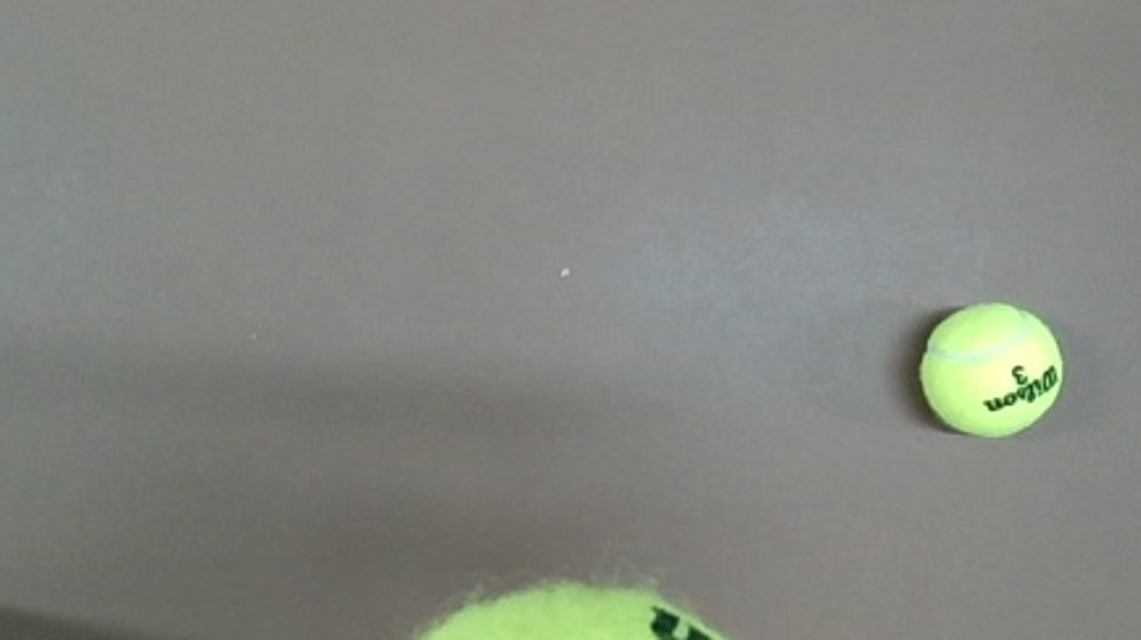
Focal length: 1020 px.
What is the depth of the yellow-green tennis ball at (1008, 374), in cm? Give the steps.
Physical size ≈ 6.7 cm
Edge pixels: (925, 350), (1059, 390)
Apparent size = sqrt((1059 - 925)^2 + (390 - 350)^2) = 140 px
Distance = focal length * physical size / apparent size = 1020 * 6.7 / 140 = 48.8 cm
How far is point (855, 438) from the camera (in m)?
0.55
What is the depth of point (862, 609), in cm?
55.4
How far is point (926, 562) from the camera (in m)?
0.55
